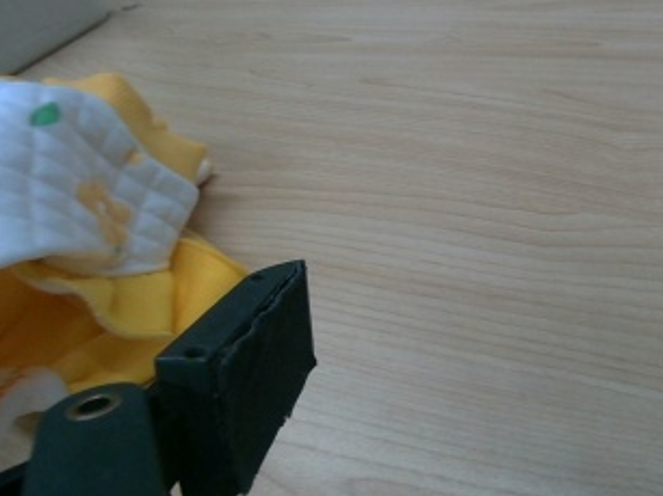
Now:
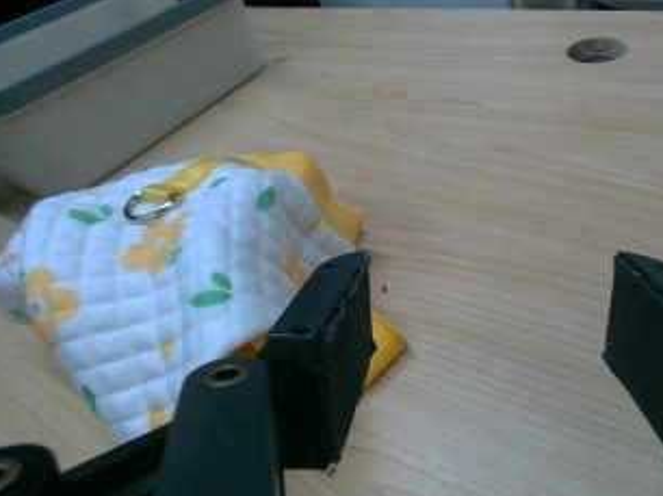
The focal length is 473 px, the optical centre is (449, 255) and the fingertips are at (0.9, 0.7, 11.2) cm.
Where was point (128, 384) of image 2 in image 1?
out of view
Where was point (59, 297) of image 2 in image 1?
out of view
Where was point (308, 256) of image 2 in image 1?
[125, 191]
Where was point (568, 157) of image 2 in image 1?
[439, 83]
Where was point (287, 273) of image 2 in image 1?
[80, 202]
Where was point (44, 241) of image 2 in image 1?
out of view
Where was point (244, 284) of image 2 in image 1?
out of view
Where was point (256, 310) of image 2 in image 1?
[15, 234]
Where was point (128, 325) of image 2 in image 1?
out of view
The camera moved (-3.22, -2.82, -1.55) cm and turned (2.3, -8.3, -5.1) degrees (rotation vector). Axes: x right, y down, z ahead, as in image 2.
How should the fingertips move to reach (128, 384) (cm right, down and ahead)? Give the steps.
In image 1: out of view, so can't triangulate
Depth ~ 16.6 cm
Right of the camera ~ -11.4 cm
Down from the camera ~ 4.6 cm
Offset = (right, down, depth) - fingertips = (-11.4, 4.6, 16.6) - (0.9, 0.7, 11.2) = (-12.3, 3.9, 5.4) cm
If I closed now, would that point be between the fingertips? no
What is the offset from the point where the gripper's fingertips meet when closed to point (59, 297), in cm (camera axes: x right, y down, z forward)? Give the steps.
In image 1: out of view, so can't triangulate
Depth ~ 16.9 cm
Right of the camera ~ -14.1 cm
Down from the camera ~ 1.5 cm
Offset = (right, down, depth) - fingertips = (-14.1, 1.5, 16.9) - (0.9, 0.7, 11.2) = (-15.0, 0.8, 5.7) cm
If I closed now, would that point be between the fingertips? no
